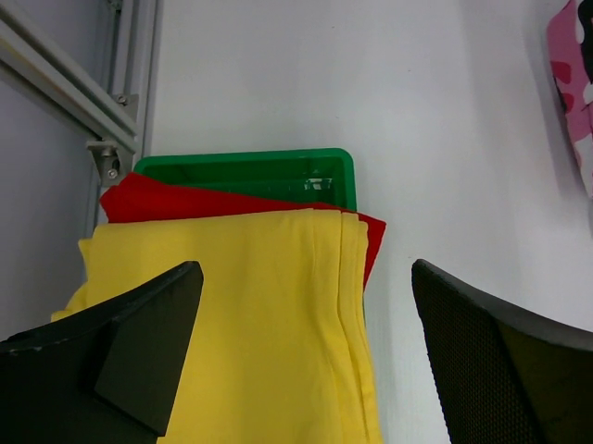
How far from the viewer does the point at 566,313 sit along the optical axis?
0.425m

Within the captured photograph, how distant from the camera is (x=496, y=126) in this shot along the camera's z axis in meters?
0.477

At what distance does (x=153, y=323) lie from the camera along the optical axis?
0.346 ft

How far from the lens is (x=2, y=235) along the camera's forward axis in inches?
12.77

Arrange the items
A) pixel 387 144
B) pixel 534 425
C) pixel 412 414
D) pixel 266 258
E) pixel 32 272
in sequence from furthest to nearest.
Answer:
pixel 387 144
pixel 412 414
pixel 32 272
pixel 266 258
pixel 534 425

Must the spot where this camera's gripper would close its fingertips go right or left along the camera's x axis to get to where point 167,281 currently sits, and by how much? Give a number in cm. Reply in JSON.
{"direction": "left", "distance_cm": 4.5}

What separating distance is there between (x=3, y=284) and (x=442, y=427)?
1.544ft

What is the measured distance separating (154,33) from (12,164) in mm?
279

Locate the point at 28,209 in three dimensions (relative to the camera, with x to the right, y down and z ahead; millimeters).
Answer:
(-267, -13, 349)

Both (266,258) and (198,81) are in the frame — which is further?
(198,81)

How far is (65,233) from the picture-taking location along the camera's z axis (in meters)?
0.402

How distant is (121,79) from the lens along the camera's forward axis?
45.7 cm

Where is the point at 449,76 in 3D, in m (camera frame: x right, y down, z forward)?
(0.204, -0.202, 0.494)

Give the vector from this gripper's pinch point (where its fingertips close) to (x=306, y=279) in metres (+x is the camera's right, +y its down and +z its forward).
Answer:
(0.004, 0.032, 0.177)

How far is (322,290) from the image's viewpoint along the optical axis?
1.037ft

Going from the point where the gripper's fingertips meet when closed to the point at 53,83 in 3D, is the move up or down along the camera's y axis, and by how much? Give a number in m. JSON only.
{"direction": "up", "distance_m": 0.135}

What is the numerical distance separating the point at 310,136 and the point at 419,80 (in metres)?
0.171

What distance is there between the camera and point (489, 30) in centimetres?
50.9

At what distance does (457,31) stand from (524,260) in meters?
0.330

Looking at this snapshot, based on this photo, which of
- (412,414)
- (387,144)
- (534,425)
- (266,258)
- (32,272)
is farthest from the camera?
(387,144)

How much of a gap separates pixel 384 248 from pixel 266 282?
0.177 m

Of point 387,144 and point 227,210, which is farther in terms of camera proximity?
point 387,144

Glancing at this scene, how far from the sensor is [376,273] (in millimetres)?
438

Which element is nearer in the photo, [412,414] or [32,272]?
[32,272]

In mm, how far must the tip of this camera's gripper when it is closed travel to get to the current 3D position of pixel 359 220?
186

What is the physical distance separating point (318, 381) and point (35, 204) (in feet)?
1.068

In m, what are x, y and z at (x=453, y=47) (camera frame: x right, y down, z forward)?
(0.214, -0.246, 0.504)
